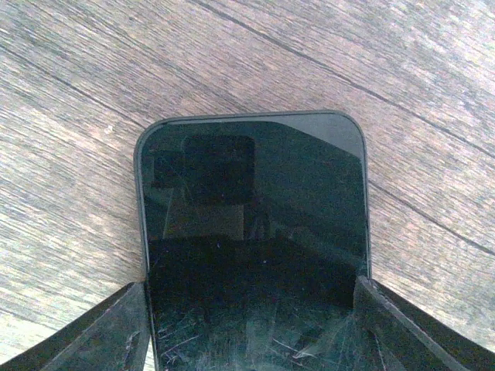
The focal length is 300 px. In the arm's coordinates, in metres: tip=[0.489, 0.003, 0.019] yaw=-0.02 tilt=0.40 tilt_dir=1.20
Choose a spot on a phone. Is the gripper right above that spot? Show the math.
Phone: at (253, 204)
Spot straight below the gripper: (252, 298)
Offset right in the image ~ 0.000 m
Offset up in the image ~ 0.030 m
Image right, in the arm's axes = (cos(yaw), sin(yaw)) = (cos(-0.02), sin(-0.02)) = (1.000, -0.020)
Image up, in the arm's axes = (-sin(yaw), cos(yaw)) = (0.020, 1.000)
Move = offset right * image right + offset up * image up = 0.000 * (1.000, -0.020) + 0.030 * (0.020, 1.000) = (0.001, 0.030) m
Goal = tip + move = (0.489, 0.003) + (0.001, 0.030) = (0.490, 0.033) m
Length of the move = sqrt(0.001**2 + 0.030**2) = 0.030 m
Lined up (within 0.02 m)? 0.030 >= 0.02, so no
